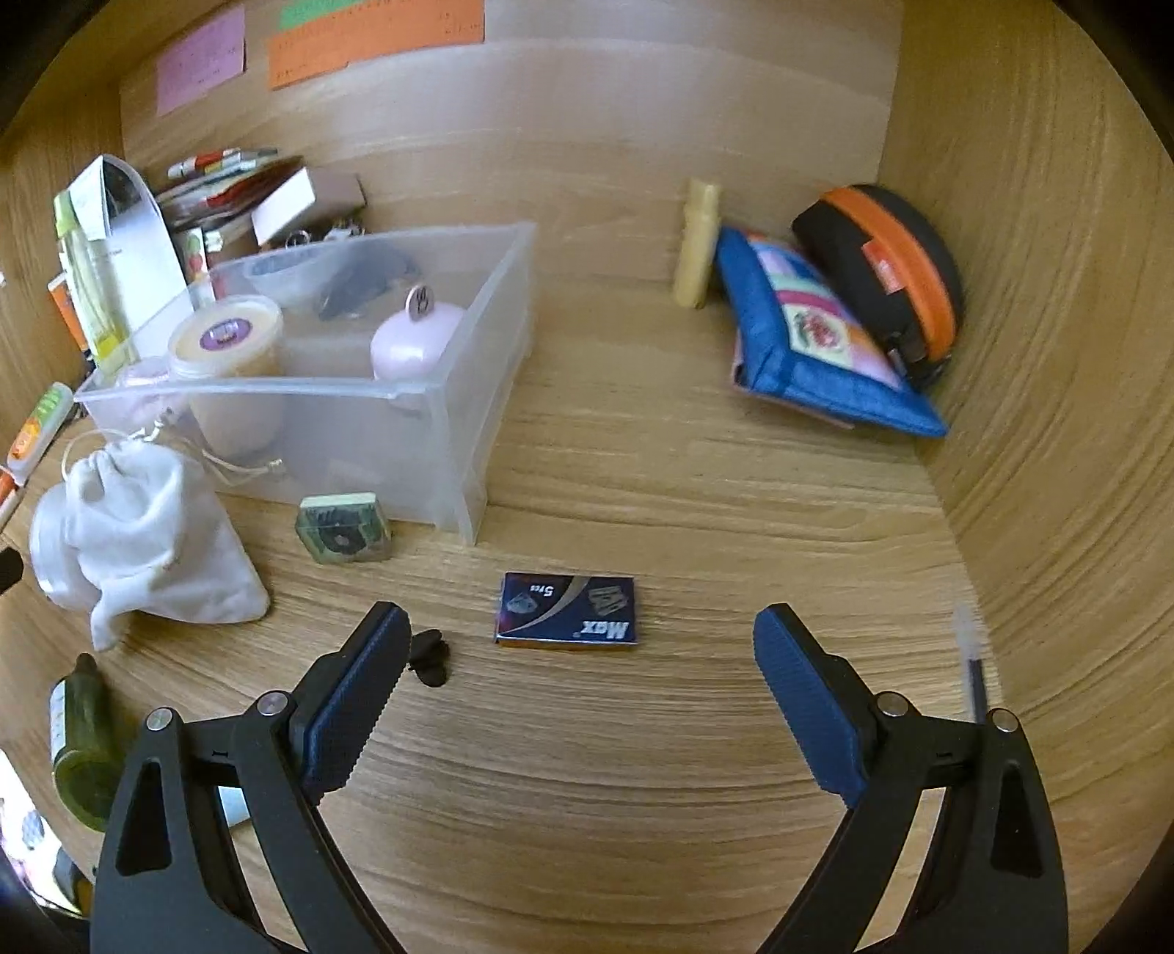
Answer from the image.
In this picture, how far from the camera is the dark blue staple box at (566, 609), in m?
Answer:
0.15
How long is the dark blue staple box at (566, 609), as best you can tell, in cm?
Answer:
5
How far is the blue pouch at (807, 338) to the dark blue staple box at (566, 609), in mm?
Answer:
168
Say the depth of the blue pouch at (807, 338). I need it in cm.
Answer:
19
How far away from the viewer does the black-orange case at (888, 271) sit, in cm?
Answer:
17
